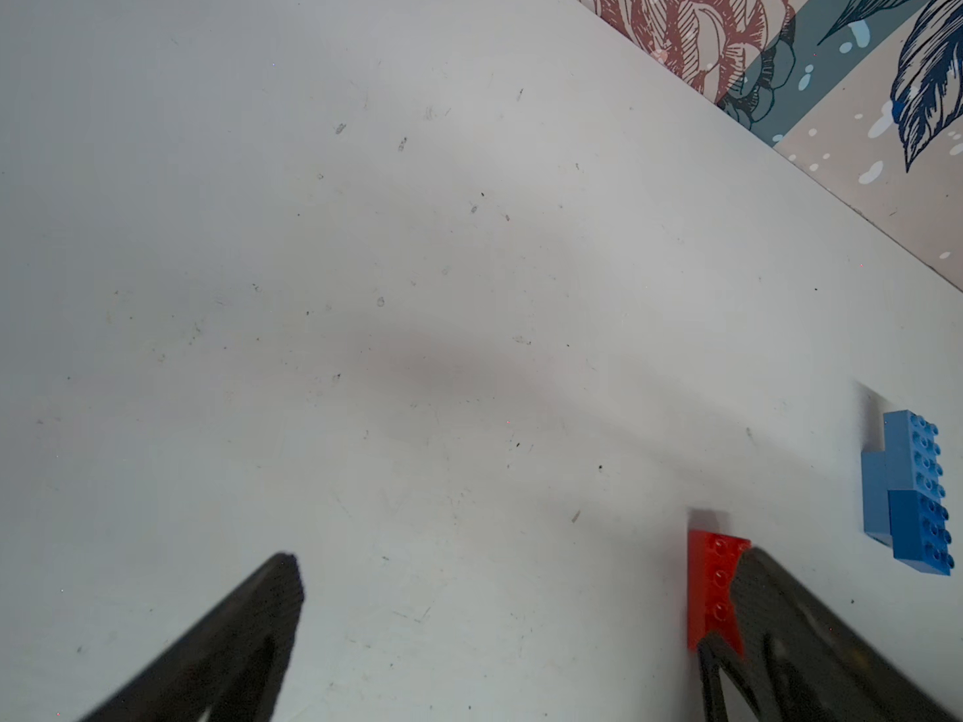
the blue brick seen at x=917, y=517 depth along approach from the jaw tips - 171 millimeters.
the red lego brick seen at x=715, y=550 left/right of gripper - Right.
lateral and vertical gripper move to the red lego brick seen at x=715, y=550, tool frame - Right by 128 millimeters and down by 161 millimeters.
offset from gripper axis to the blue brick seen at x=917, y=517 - Right by 305 millimeters and down by 188 millimeters.
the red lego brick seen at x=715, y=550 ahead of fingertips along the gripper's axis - 125 millimeters.
